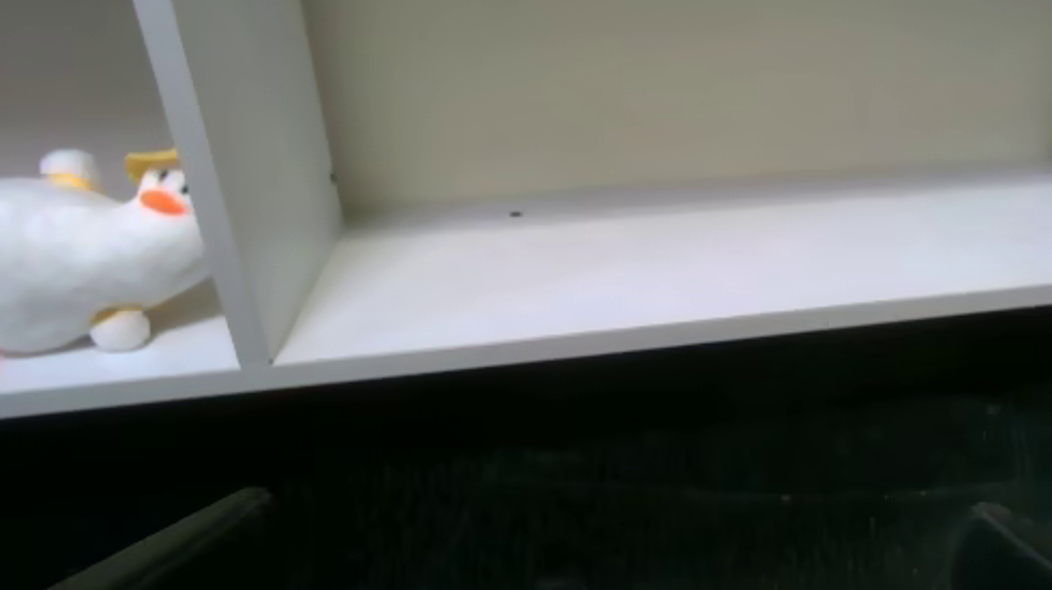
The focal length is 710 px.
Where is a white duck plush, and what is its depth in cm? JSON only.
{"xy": [61, 260], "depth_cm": 28.4}
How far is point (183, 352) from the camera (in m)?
0.306
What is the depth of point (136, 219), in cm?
29.5
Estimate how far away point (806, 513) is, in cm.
33.4
